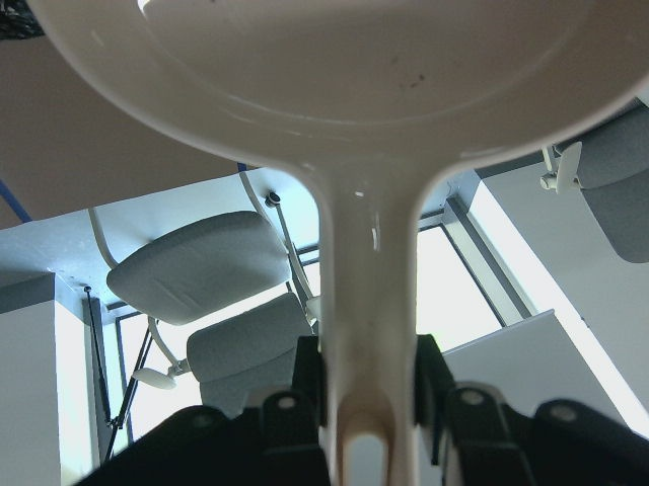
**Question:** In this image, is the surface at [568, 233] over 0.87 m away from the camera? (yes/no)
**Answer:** yes

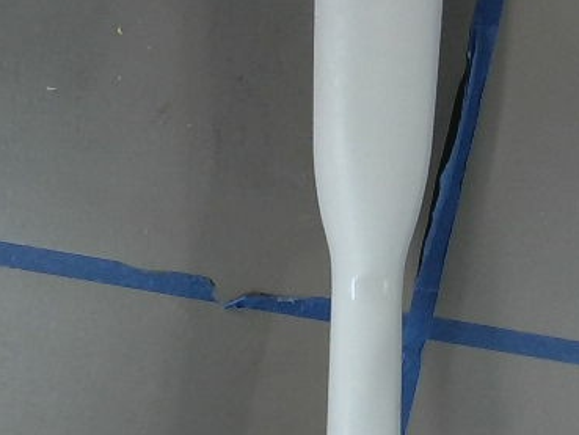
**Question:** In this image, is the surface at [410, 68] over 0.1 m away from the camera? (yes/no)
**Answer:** yes

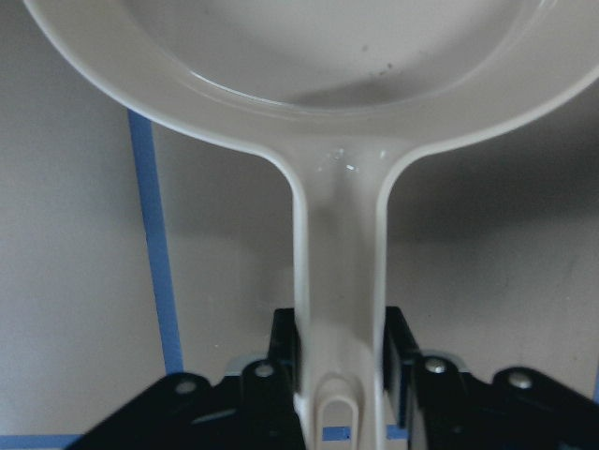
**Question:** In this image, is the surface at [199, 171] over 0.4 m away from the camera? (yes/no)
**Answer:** no

